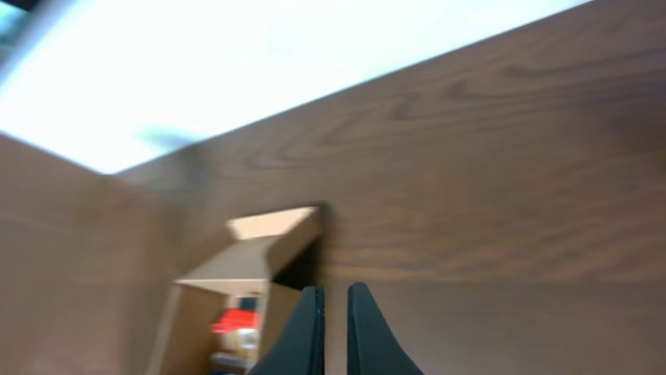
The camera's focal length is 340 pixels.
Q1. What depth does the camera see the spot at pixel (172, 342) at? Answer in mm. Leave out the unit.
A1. 485

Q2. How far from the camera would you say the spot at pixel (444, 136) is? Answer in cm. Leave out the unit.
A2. 47.2

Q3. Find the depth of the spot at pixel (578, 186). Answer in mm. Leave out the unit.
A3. 356

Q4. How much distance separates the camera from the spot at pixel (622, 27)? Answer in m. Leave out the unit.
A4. 0.395

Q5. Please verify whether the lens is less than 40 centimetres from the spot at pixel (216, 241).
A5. no

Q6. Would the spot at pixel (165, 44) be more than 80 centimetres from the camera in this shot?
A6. no

